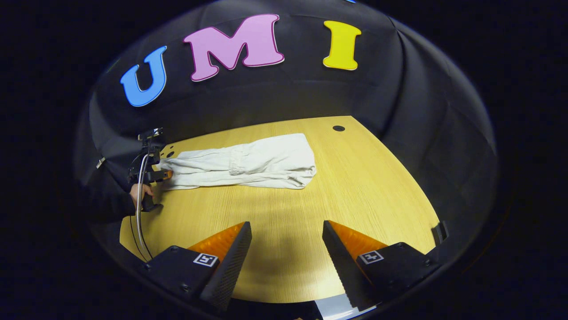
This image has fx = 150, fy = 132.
The range from the camera to the tabletop near [355, 200] is 311 millimeters.
The depth of point [325, 84] exceeds that of point [321, 256] by 261 millimeters.
The trousers near [248, 164] and point [352, 84] differ in depth, and the closer of them is the trousers near [248, 164].
From the viewpoint of this photo, point [330, 111] is 599 millimeters away.
The distance from the camera to point [282, 112] is 585 millimeters.
